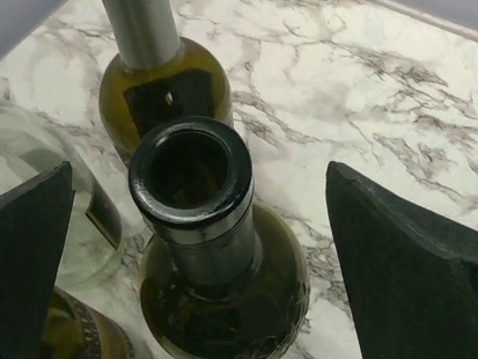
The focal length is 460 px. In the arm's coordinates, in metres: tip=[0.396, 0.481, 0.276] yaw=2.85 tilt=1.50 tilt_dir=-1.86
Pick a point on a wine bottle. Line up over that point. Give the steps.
Wine bottle: pixel (223, 272)
Going straight down, the gripper lands at: (232, 331)
Offset right in the picture: about 0.008 m
Offset up in the picture: about -0.030 m, ignoring height (the point only appears above the landing spot because of the viewpoint)
Picture right, in the arm's axes = (cos(yaw), sin(yaw)) = (cos(2.85), sin(2.85)) = (-0.958, 0.287)
Picture up, in the arm's axes = (-sin(yaw), cos(yaw)) = (-0.287, -0.958)
Move = offset right * picture right + offset up * picture up = 0.008 * (-0.958, 0.287) + (-0.030) * (-0.287, -0.958) = (0.001, 0.031) m
Goal = tip + move = (0.396, 0.481) + (0.001, 0.031) = (0.397, 0.512) m
Distance to move = sqrt(0.001^2 + 0.031^2) = 0.031 m
Lined up before the move (within 0.02 m)? 0.031 >= 0.02, so no
